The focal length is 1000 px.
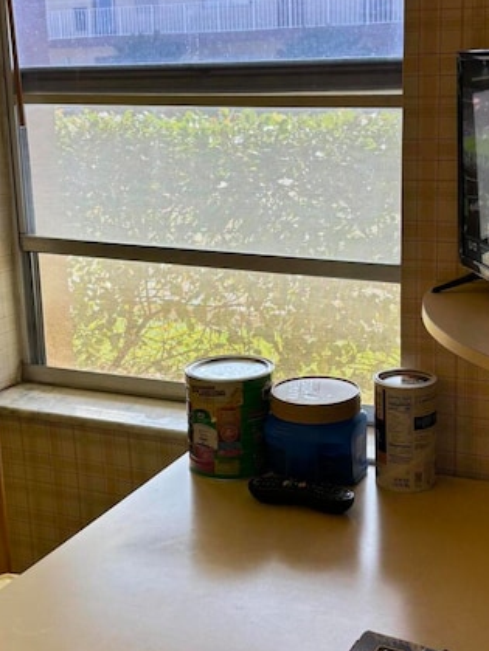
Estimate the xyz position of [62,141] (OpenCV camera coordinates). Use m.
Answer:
(-0.39, -0.39, 2.15)

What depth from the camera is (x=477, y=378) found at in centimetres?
163

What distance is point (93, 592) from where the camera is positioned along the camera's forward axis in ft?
4.46

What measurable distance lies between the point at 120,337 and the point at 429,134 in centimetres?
88

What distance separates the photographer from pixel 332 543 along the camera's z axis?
4.80 feet

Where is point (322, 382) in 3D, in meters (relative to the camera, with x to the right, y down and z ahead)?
(0.13, 0.10, 1.72)

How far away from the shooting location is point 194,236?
204 centimetres

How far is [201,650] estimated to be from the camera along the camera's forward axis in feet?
3.98

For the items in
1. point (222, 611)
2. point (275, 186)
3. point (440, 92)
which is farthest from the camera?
point (275, 186)

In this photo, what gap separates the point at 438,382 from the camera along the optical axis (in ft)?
5.47

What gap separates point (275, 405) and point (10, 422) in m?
0.77

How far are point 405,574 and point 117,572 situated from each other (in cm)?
40

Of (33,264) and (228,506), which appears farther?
(33,264)

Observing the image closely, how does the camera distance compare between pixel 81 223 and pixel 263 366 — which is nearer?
pixel 263 366

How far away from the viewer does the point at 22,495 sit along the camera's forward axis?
2.21m

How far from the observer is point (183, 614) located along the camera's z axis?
129cm

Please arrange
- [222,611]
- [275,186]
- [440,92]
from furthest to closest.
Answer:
[275,186]
[440,92]
[222,611]

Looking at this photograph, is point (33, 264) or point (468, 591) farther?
point (33, 264)

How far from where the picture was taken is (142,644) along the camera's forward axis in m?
1.23

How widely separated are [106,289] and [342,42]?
754 millimetres

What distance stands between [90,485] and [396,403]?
2.64 ft

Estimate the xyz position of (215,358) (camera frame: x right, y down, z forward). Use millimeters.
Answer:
(-52, 59, 1789)

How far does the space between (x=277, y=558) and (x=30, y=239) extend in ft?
3.57
